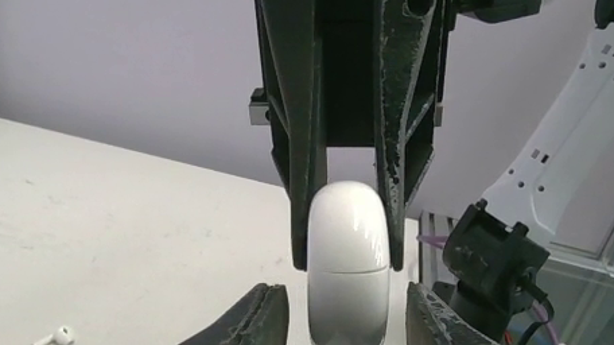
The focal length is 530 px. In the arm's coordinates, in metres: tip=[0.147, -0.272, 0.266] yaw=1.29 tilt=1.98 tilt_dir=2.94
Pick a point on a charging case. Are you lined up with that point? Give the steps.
Charging case: pixel (350, 274)
Spot straight below the gripper: (344, 295)
Gap right in the picture ≈ -0.001 m
Gap up in the picture ≈ -0.020 m (as if seen from straight overhead; perspective puts the point's pixel above the landing spot)
Picture right, in the arm's axes = (cos(yaw), sin(yaw)) = (cos(1.29), sin(1.29)) = (0.277, 0.961)
Picture up, in the arm's axes = (-sin(yaw), cos(yaw)) = (-0.961, 0.277)
Move = gap right × picture right + gap up × picture up = -0.001 × (0.277, 0.961) + (-0.020) × (-0.961, 0.277) = (0.019, -0.007) m
New position = tip + move = (0.147, -0.272) + (0.019, -0.007) = (0.166, -0.279) m
Distance to move = √(0.019² + (-0.007)²) = 0.02025 m
Lined up (within 0.02 m)? 0.02025 ≥ 0.02, so no
